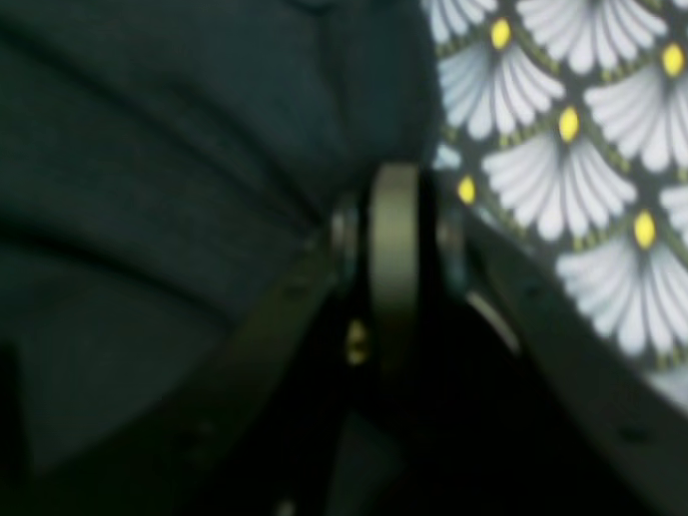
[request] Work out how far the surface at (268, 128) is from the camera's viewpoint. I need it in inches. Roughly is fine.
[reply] 5 inches
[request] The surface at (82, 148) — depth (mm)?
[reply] 142 millimetres
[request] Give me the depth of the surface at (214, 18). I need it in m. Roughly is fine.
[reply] 0.14 metres
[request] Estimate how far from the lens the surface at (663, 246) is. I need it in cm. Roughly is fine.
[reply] 11 centimetres
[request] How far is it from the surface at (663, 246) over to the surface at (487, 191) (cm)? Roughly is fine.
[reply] 4 centimetres
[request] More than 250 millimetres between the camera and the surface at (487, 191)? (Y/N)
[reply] N
